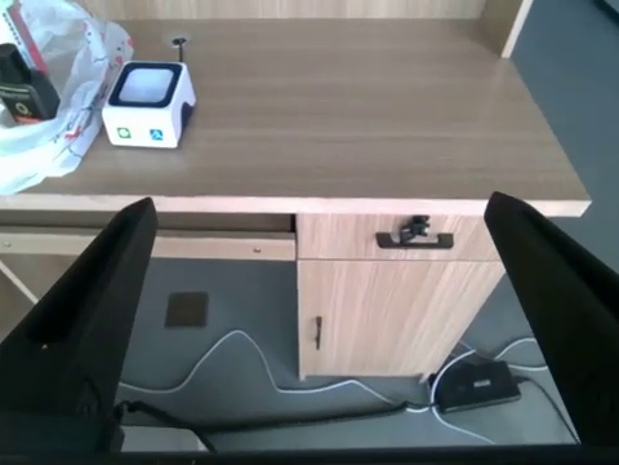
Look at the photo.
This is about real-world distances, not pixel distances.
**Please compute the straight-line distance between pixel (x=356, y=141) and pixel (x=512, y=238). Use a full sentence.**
The distance from pixel (x=356, y=141) to pixel (x=512, y=238) is 49.8 cm.

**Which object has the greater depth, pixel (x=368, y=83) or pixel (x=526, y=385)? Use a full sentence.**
Comparing how far pixel (x=368, y=83) and pixel (x=526, y=385) are from the camera, the farther is pixel (x=526, y=385).

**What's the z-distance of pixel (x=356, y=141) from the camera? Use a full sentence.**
In this image, the depth of pixel (x=356, y=141) is roughly 59.2 cm.

